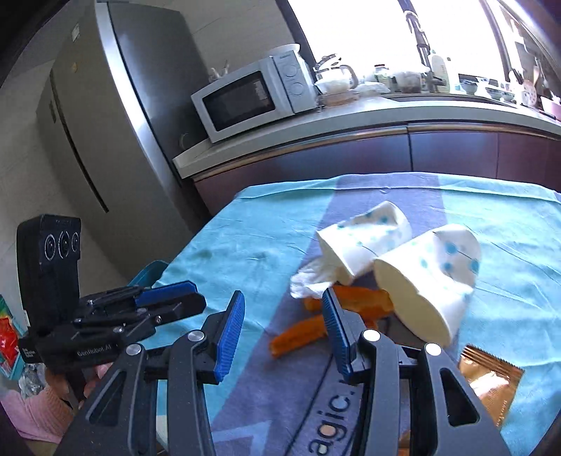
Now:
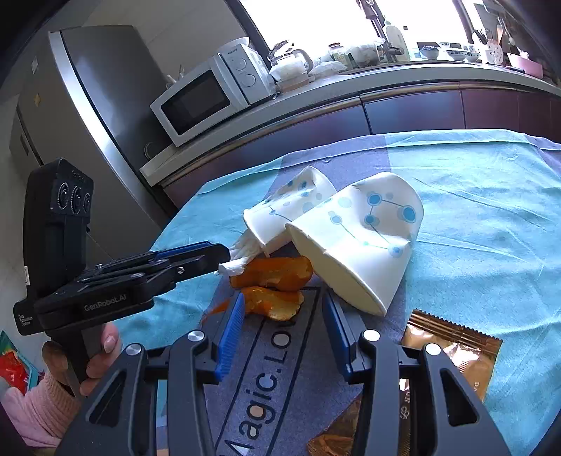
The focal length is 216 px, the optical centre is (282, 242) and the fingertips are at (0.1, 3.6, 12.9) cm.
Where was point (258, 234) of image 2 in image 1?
[348, 264]
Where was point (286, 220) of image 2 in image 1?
[373, 254]
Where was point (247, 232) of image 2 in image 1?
[326, 257]
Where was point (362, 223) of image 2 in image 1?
[441, 268]
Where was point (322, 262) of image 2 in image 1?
[406, 300]
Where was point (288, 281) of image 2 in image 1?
[370, 311]
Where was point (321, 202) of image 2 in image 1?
[406, 243]
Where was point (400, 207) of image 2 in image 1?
[470, 260]
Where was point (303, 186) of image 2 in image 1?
[383, 221]
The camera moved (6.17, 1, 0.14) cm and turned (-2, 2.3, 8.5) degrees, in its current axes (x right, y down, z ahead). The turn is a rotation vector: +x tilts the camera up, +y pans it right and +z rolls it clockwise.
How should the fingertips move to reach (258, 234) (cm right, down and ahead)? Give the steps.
In image 1: (348, 264)
Lens distortion: small
Corrected for the turn = (348, 264) rotated by (2, -2.3, -8.5) degrees = (340, 247)
Parallax in x = 340 − 258 = 82 px
Pixels from centre = 340 − 282 = 58 px
Depth = (focal length × move right − pixels from centre × move ahead) / parallax = (216 × 6.17 − 58 × 0.14) / 82 = (1332.72 − 8.12) / 82 = 1324.6 / 82 = 16.2 cm
Right of the camera = (x − centre x) × depth / focal length = (258 − 282) × 16.2 / 216 = -1.8 cm
Down from the camera = (y − centre y) × depth / focal length = (234 − 242) × 16.2 / 216 = -0.6 cm
From the fingertips = (right, down, depth) − fingertips = (-1.8, -0.6, 16.2) − (0.1, 3.6, 12.9) = (-1.9, -4.2, 3.3) cm
Between the fingers? no
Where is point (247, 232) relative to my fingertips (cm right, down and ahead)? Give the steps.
In image 1: (326, 257)
Lens distortion: small
Corrected for the turn = (326, 257) rotated by (2, -2.3, -8.5) degrees = (318, 243)
Parallax in x = 318 − 247 = 71 px
Pixels from centre = 318 − 282 = 36 px
Depth = (focal length × move right − pixels from centre × move ahead) / parallax = (216 × 6.17 − 36 × 0.14) / 71 = (1332.72 − 5.04) / 71 = 1327.68 / 71 = 18.7 cm
Right of the camera = (x − centre x) × depth / focal length = (247 − 282) × 18.7 / 216 = -3.0 cm
Down from the camera = (y − centre y) × depth / focal length = (232 − 242) × 18.7 / 216 = -0.9 cm
From the fingertips = (right, down, depth) − fingertips = (-3.0, -0.9, 18.7) − (0.1, 3.6, 12.9) = (-3.1, -4.5, 5.8) cm
Between the fingers? no
